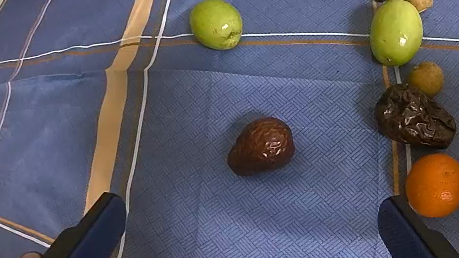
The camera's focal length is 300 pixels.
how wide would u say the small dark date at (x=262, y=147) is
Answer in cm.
I'd say 4.2cm.

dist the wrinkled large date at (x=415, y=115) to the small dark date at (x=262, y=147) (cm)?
Approximately 9.4cm.

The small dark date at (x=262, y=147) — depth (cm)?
Roughly 17.8cm.

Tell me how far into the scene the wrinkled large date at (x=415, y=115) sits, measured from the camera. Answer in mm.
Approximately 160mm.

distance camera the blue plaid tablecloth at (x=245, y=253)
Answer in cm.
Roughly 17.7cm.

